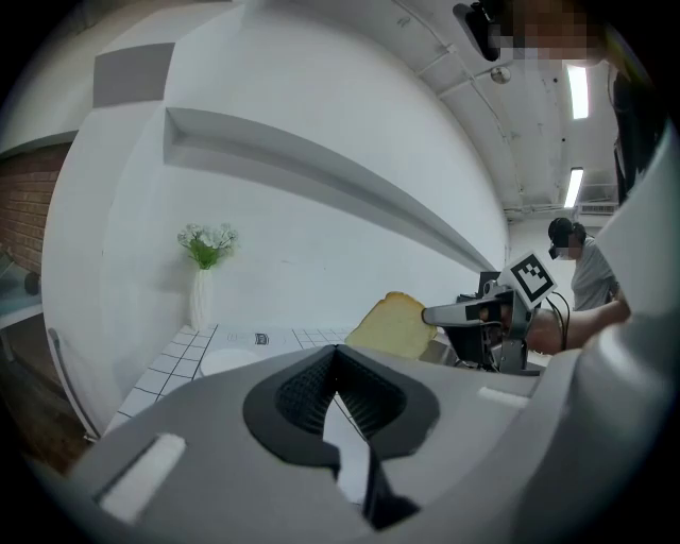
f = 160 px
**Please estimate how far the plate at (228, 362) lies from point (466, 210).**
Approx. 1.835 meters

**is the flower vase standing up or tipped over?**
the vase is standing upright.

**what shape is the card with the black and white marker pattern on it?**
roughly square

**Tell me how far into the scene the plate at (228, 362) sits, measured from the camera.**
Approx. 0.324 meters

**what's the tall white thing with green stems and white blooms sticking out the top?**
it's a vase of flowers.

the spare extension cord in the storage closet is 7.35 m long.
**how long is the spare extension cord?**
the spare extension cord is 7.35 m long.

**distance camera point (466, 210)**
Approx. 1.169 meters

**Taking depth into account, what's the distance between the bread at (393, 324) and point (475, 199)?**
Approx. 1.955 meters

